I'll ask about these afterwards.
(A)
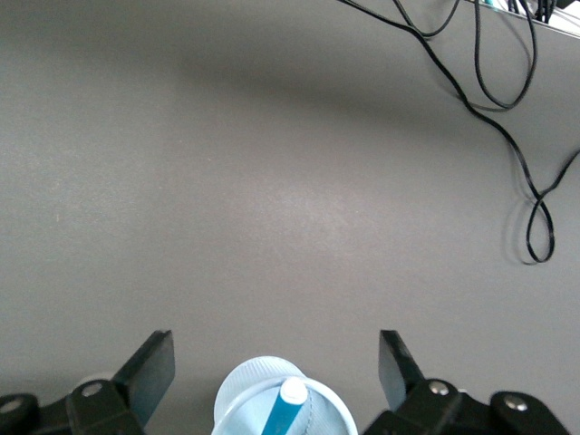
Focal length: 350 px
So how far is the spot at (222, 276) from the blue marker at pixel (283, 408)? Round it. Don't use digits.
Five inches.
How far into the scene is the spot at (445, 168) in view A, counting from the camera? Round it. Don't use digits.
Fifteen inches.
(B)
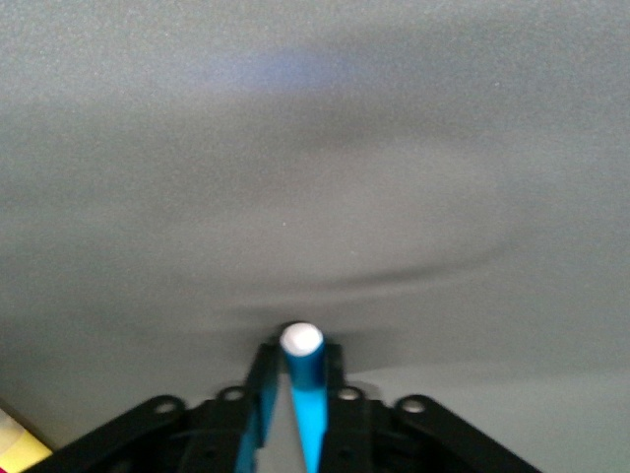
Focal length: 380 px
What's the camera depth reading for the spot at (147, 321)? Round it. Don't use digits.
Six inches.
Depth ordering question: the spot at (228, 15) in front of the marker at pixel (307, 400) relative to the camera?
Yes.
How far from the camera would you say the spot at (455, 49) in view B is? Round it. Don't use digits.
Four inches.
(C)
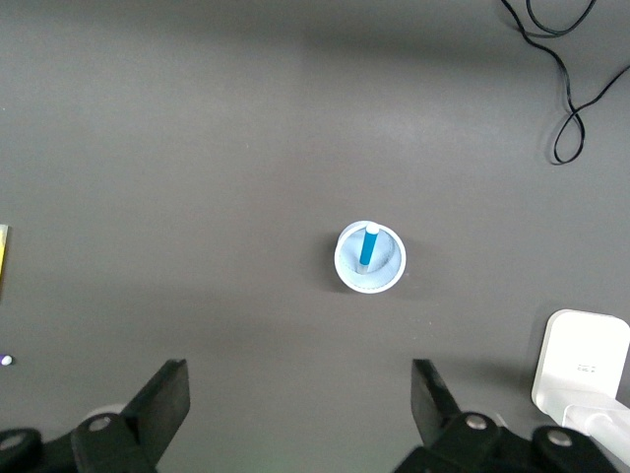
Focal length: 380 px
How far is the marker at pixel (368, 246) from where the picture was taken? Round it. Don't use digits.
Twenty inches.
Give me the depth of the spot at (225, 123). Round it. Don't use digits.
Twenty-two inches.
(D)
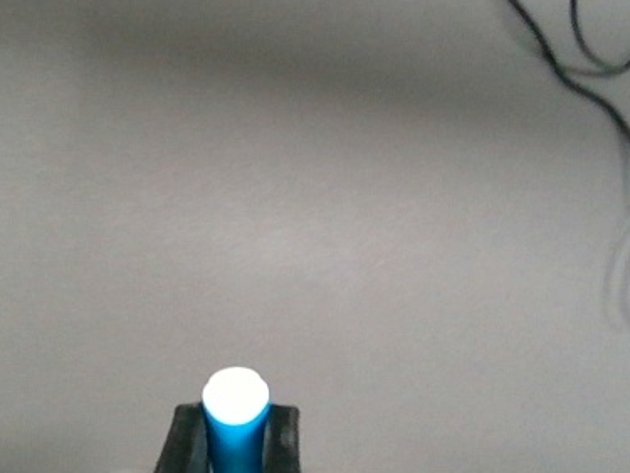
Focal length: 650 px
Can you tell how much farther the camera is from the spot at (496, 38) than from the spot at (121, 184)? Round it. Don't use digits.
Four inches.
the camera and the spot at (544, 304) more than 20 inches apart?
No.
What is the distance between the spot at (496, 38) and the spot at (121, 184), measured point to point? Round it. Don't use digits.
Eleven inches.
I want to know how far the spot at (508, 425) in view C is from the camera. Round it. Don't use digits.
Twenty-four inches.
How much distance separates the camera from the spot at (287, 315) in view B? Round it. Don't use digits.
Six inches.
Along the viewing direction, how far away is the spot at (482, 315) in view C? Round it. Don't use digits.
Twenty-three inches.
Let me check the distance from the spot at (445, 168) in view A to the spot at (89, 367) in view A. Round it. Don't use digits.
Fifteen inches.
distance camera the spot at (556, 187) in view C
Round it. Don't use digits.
Twenty-two inches.
